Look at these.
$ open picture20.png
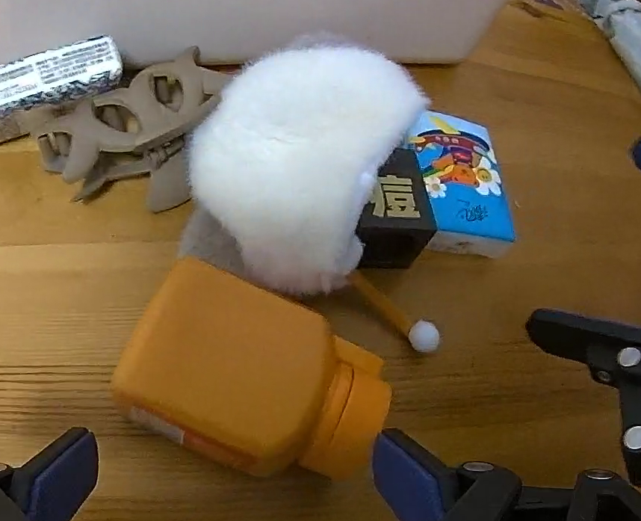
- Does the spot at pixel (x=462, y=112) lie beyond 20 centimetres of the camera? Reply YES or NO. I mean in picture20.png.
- YES
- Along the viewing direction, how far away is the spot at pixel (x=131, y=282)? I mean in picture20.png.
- Close to 20.0 centimetres.
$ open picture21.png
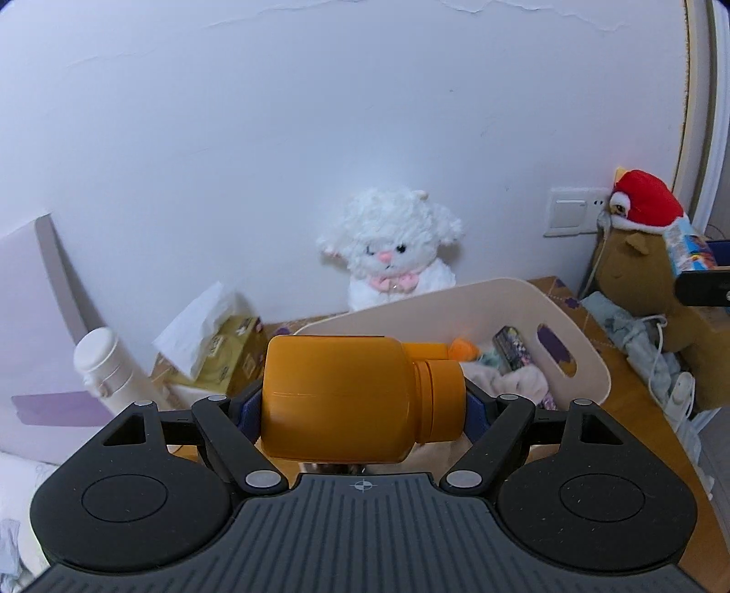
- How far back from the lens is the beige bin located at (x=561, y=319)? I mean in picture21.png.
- Its depth is about 32.6 centimetres.
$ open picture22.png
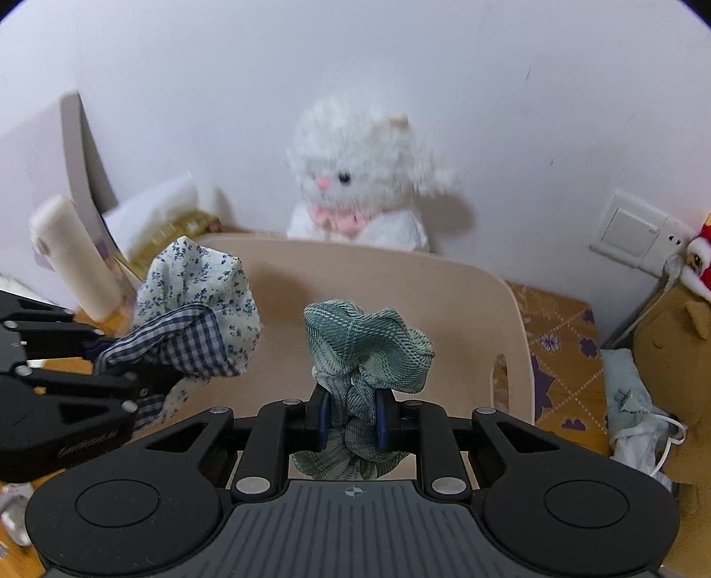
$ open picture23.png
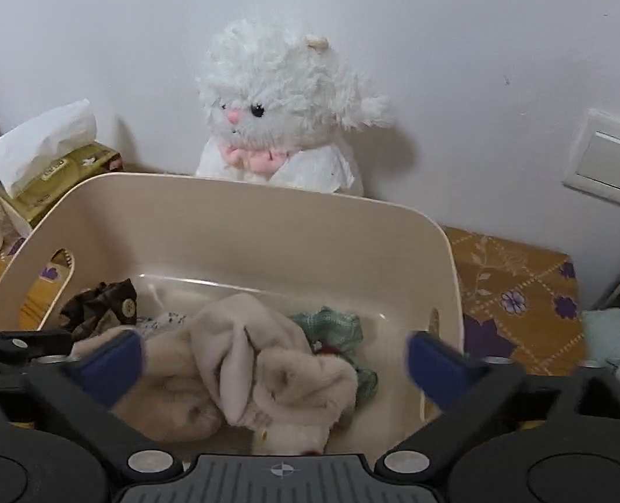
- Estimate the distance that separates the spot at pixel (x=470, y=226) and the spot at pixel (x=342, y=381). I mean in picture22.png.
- approx 32.7 centimetres
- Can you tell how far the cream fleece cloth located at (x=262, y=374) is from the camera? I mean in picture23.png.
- About 23.3 centimetres.
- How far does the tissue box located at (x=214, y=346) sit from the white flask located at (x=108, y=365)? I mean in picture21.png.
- About 15.7 centimetres, straight-line.
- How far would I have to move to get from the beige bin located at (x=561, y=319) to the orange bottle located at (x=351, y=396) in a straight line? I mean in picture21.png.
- Roughly 30.7 centimetres in a straight line.
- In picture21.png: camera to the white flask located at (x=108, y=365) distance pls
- I'd estimate 26.2 centimetres.
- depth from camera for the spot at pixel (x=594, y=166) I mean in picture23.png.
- The depth is 36.2 centimetres.
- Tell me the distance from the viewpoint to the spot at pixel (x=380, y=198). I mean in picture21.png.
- Looks like 35.4 centimetres.
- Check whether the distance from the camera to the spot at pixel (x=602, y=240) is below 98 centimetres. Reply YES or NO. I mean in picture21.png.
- YES
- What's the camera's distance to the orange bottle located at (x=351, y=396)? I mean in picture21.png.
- Its depth is about 11.2 centimetres.
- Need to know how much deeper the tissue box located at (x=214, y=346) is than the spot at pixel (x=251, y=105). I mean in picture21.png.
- 7.1 centimetres more distance.
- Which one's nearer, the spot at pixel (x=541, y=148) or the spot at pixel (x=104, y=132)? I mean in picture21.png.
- The spot at pixel (x=104, y=132), by the look of it.
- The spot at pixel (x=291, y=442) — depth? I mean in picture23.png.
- It's 23.7 centimetres away.
